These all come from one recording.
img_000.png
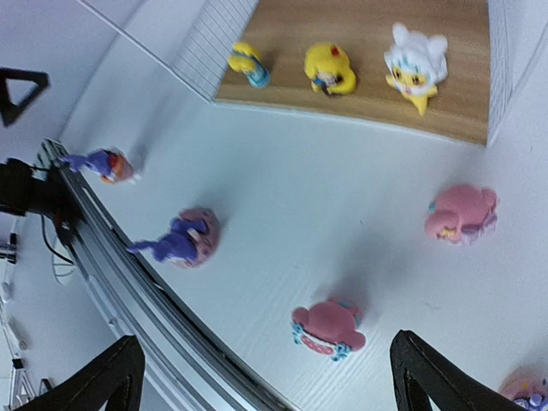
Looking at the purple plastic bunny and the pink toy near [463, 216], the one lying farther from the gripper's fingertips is the purple plastic bunny.
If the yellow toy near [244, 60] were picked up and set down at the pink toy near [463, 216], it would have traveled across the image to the right.
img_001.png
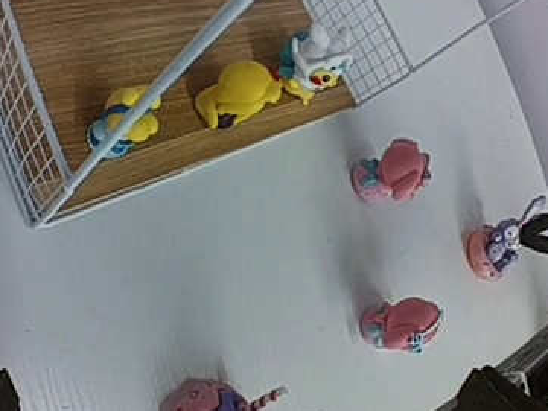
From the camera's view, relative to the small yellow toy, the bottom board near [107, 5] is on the left.
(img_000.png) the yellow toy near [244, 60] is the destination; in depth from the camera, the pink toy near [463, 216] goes farther
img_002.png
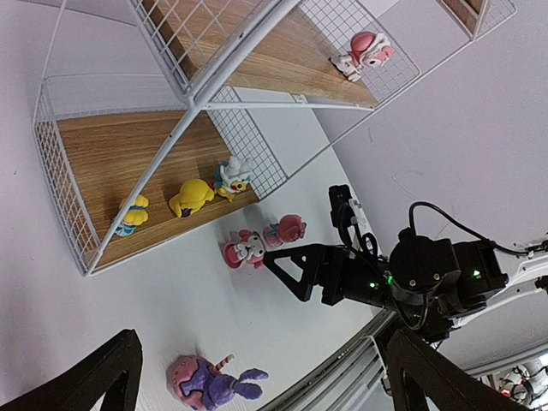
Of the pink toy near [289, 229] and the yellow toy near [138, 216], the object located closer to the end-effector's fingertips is the yellow toy.
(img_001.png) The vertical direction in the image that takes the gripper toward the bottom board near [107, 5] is up.
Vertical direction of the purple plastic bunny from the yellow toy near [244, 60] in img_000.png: down
